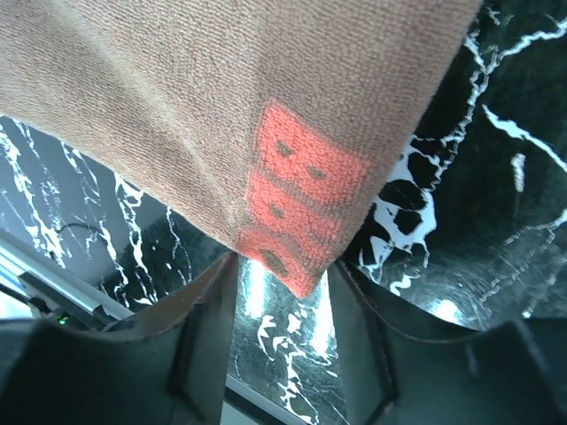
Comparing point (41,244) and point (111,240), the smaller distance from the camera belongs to point (111,240).
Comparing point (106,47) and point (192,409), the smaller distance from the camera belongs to point (192,409).
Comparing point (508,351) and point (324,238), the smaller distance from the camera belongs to point (508,351).
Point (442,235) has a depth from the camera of 4.8 inches.
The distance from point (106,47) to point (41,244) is 11.2 inches.
